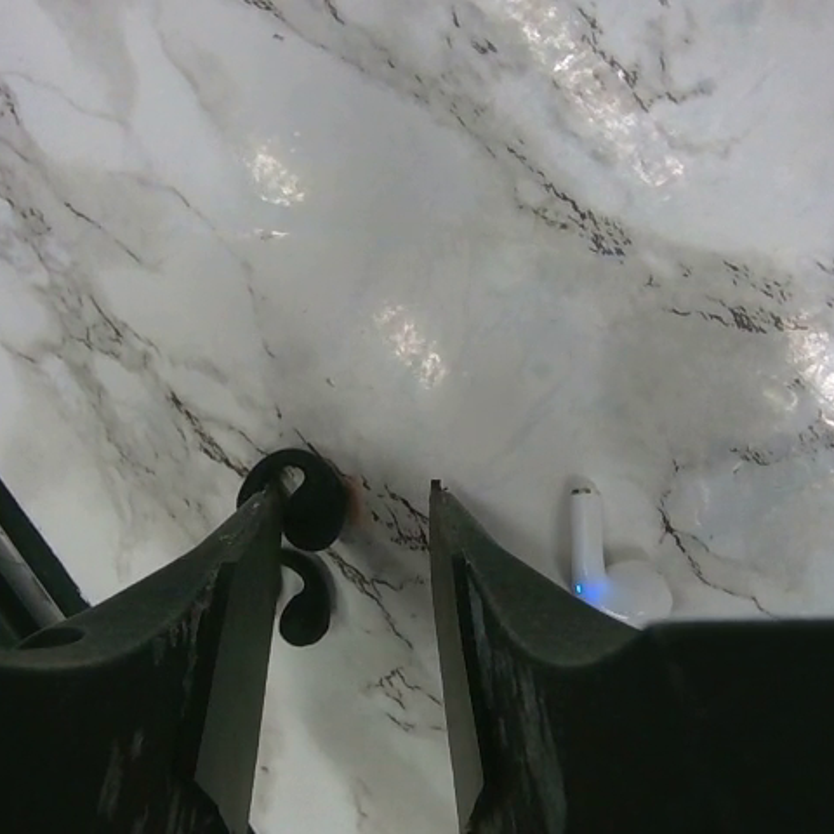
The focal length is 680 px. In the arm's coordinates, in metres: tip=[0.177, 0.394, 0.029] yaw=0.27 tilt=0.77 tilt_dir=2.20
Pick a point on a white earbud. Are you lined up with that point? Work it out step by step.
White earbud: pixel (598, 565)
Spot straight below the gripper: (374, 494)
Error right in the picture ≈ 0.051 m
Error up in the picture ≈ -0.009 m
Picture right, in the arm's axes = (cos(yaw), sin(yaw)) = (cos(0.27), sin(0.27)) = (0.964, 0.267)
Picture up, in the arm's axes = (-sin(yaw), cos(yaw)) = (-0.267, 0.964)
Move = error right × picture right + error up × picture up = 0.051 × (0.964, 0.267) + (-0.009) × (-0.267, 0.964) = (0.052, 0.005) m
Target = tip + move = (0.177, 0.394) + (0.052, 0.005) = (0.229, 0.399) m
Distance to move = √(0.052² + 0.005²) = 0.052 m
Lined up (within 0.02 m)? 0.052 ≥ 0.02, so no
